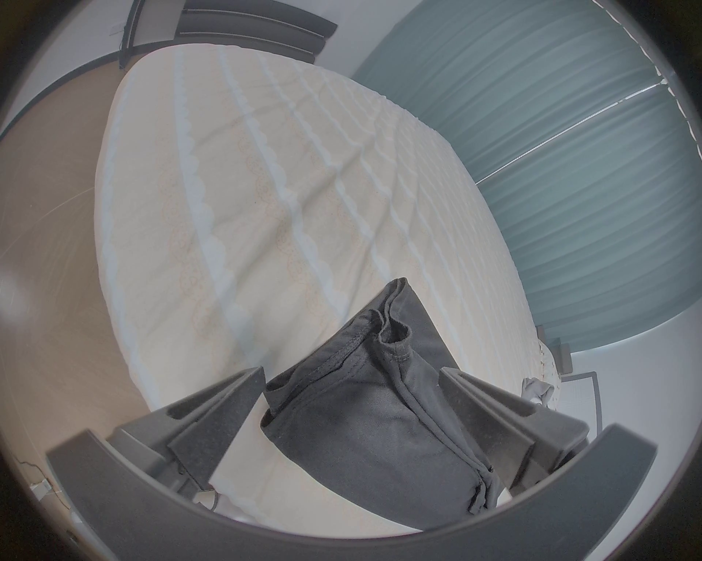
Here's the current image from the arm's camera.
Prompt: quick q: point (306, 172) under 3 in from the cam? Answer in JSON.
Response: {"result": false}

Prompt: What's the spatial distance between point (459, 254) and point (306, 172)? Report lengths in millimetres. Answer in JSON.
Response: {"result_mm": 327}

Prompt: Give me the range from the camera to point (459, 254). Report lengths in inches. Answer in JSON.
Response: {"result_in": 14.1}

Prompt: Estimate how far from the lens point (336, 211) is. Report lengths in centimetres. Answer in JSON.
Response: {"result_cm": 18.9}

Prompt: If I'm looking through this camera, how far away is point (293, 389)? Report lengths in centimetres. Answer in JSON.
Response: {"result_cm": 10.6}

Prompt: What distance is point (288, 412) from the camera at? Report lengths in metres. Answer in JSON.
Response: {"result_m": 0.101}

